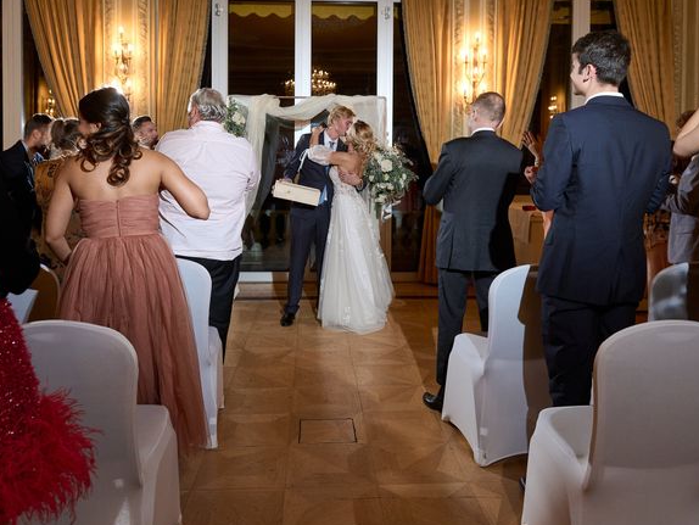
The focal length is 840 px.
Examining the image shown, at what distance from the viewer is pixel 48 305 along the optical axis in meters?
3.62

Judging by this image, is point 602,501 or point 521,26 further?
point 521,26

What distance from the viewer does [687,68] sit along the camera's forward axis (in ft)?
28.1

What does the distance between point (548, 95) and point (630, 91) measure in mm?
884

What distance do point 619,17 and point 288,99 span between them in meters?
3.53

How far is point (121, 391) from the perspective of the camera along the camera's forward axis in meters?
2.27

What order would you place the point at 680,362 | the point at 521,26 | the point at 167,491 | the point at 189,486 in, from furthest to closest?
the point at 521,26 → the point at 189,486 → the point at 167,491 → the point at 680,362

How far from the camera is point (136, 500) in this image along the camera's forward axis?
2453 millimetres

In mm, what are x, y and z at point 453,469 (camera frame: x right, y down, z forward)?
(453, 900, 3630)

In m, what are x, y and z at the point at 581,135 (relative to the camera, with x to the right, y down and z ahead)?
(0.85, -0.46, 3.05)

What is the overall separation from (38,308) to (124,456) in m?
1.46

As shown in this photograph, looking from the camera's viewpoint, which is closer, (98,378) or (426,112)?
(98,378)

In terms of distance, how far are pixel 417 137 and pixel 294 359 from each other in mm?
4279

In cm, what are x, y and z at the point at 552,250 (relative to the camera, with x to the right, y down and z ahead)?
(77, -5, 317)

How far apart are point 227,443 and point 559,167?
2.03 m

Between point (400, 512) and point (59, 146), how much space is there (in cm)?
353

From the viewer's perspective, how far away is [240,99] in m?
8.21

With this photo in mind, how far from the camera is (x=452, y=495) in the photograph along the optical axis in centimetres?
335

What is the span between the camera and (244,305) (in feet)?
25.4

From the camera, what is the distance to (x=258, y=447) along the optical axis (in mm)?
3931

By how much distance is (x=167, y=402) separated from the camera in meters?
3.32

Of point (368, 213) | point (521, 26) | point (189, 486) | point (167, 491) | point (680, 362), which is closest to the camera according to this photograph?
point (680, 362)

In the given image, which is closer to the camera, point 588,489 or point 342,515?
point 588,489
